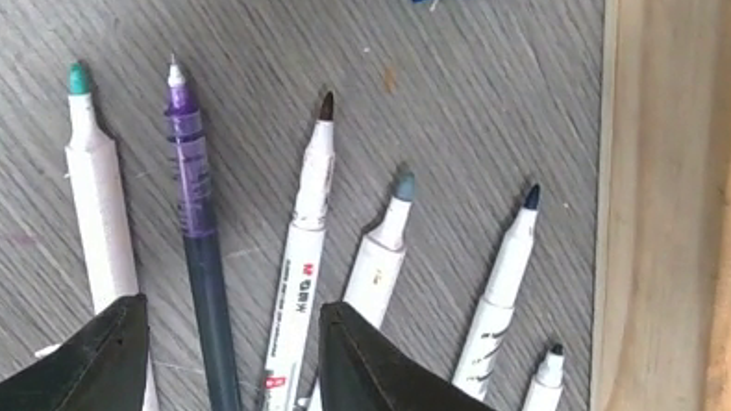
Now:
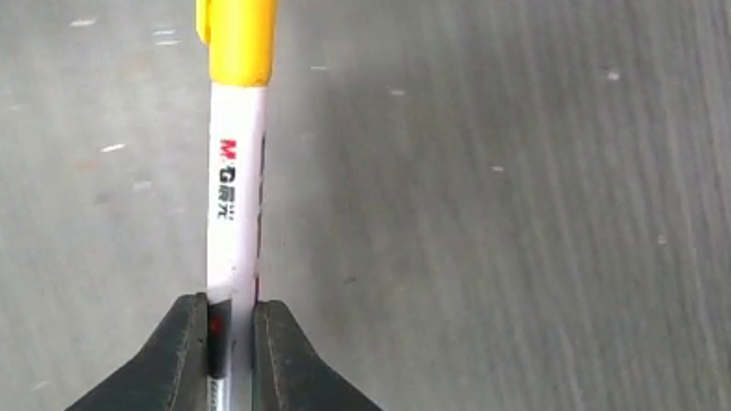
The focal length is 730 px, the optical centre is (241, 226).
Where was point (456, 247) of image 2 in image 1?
out of view
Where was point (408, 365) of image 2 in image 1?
out of view
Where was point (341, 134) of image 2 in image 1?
out of view
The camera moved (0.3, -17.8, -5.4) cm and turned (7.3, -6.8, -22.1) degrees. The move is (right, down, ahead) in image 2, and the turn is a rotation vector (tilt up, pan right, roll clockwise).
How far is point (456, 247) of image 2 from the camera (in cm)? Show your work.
Match in image 1: out of view, so can't triangulate
Depth by eye ≈ 19.7 cm
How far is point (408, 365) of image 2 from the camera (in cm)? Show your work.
Match in image 1: out of view, so can't triangulate
Depth by eye ≈ 20.7 cm
